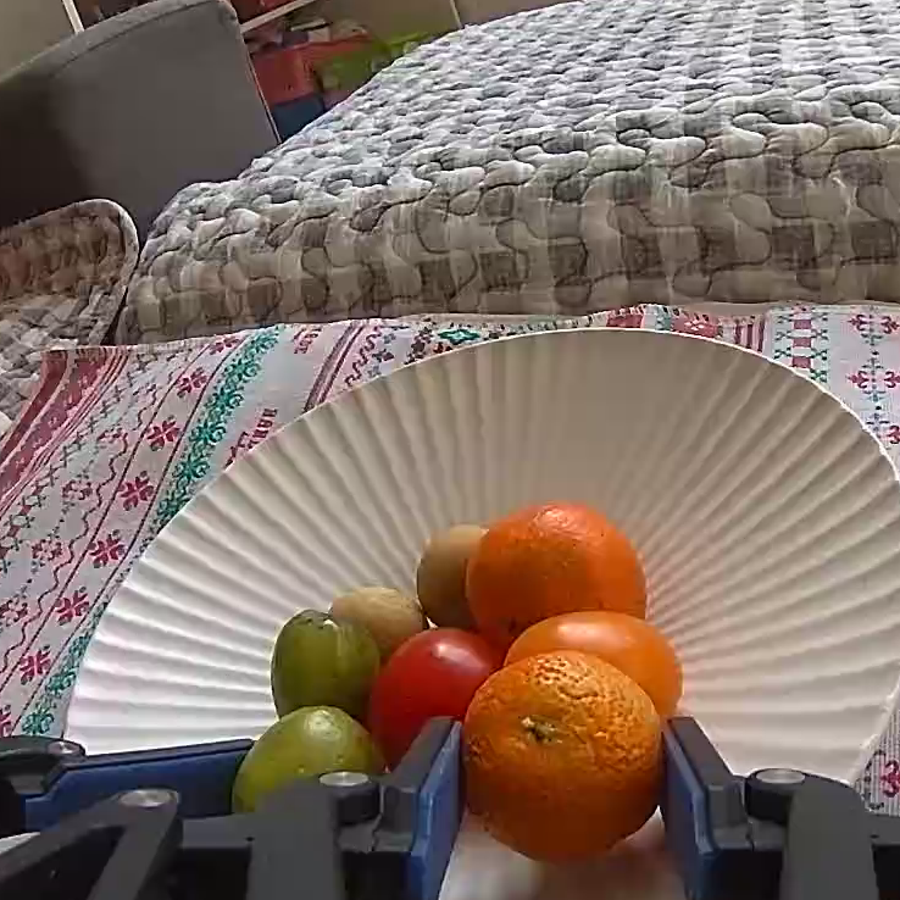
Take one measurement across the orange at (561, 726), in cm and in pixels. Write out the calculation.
Real span ≈ 3.1 cm
Opposite edges: (559, 652), (566, 860)
Apparent span = √((566 − 559)² + (860 − 652)²) = 208 px
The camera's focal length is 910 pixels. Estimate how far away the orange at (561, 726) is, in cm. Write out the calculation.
Distance from the camera = focal length × real span / apparent span = 910 × 3.1 / 208 = 13.6 cm
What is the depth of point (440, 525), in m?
0.267
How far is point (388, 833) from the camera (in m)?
0.097
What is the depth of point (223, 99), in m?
0.555
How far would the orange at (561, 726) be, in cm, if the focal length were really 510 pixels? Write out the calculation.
Distance from the camera = focal length × real span / apparent span = 510 × 3.1 / 208 = 7.6 cm
